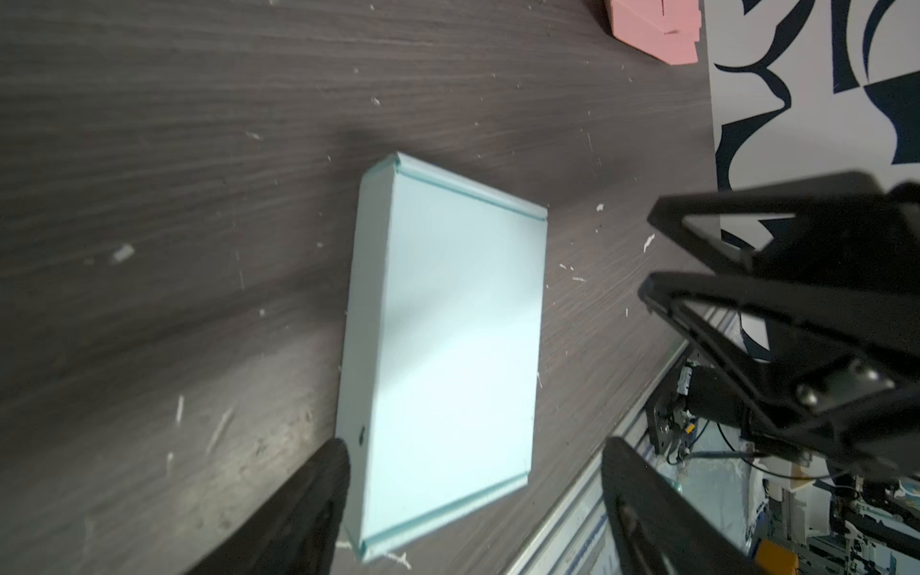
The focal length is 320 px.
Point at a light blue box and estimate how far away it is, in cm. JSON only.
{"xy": [445, 292], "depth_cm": 15.0}
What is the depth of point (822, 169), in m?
0.492
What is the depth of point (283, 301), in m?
0.145
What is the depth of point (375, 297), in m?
0.136
